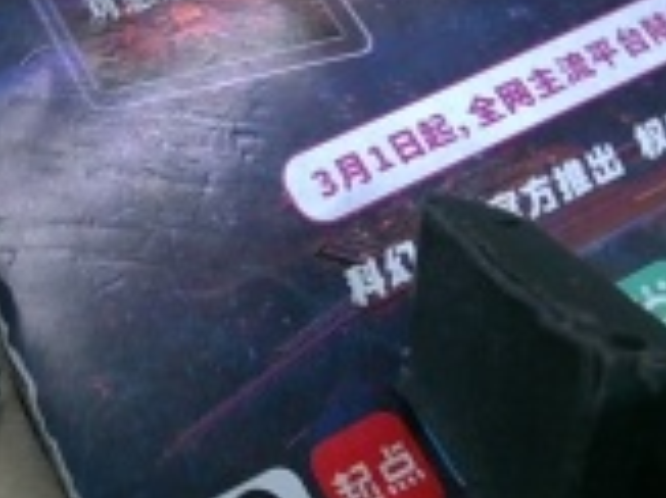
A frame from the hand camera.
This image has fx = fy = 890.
What's the distance from my viewpoint to the printed cover at [410, 22]? No need to be exact. Tell me briefly. -> 119 mm from the camera.
How far is the printed cover at [410, 22] located from the surface at [516, 467]? No need to be exact. Tell me briefly. -> It comes to 62 mm.
How much distance separates the camera from the surface at [210, 230]? No need to be exact. Tell me briefly. -> It's roughly 101 mm from the lens.
how about the surface at [561, 357], is it farther than 30 mm from the camera -> Yes.
Give me the range from the camera to the surface at [22, 283]. No need to be exact. Tell me briefly. -> 94 mm from the camera.
What distance separates the surface at [561, 357] from the surface at [210, 230]? No need to be exact. Tell me briefly. -> The distance is about 42 mm.
